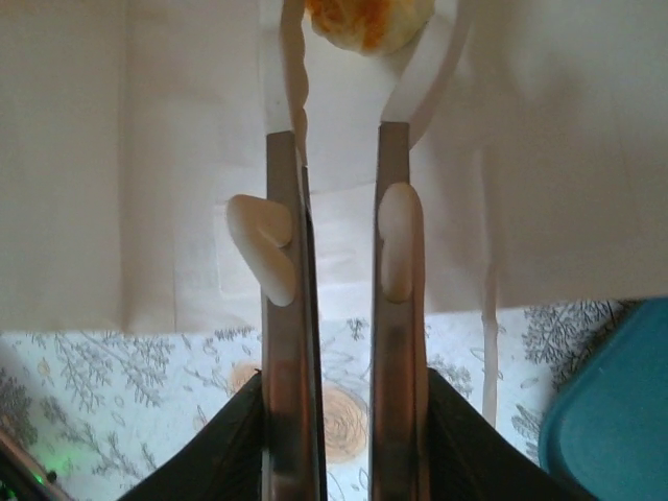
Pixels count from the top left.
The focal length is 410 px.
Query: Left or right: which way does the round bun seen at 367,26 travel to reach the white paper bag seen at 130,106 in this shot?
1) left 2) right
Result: 1)
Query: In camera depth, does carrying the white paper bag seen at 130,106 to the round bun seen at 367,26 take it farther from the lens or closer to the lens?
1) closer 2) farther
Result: 1)
